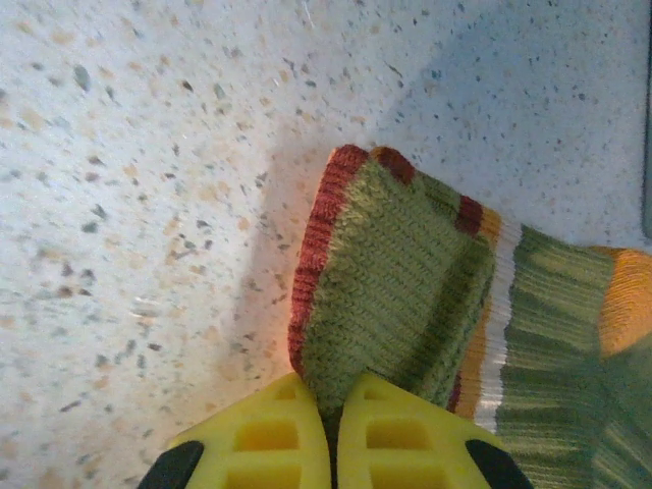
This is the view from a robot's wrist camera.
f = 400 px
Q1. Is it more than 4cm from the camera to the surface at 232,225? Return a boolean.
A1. true

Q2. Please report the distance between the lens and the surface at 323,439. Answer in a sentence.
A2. The distance from the camera to the surface at 323,439 is 6.4cm.

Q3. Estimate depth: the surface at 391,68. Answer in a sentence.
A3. The surface at 391,68 has a depth from the camera of 11.8cm.

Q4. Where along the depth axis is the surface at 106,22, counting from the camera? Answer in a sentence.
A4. In camera coordinates, the surface at 106,22 has a depth of 8.0cm.

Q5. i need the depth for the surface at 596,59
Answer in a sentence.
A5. Looking through the camera, the surface at 596,59 is about 18.1cm away.

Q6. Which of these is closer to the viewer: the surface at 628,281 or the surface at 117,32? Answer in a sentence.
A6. Of the surface at 628,281 and the surface at 117,32, the one in front from the camera's view is the surface at 117,32.

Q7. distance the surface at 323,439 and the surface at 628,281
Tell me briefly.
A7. Straight-line distance, the surface at 323,439 to the surface at 628,281: 15.0cm.

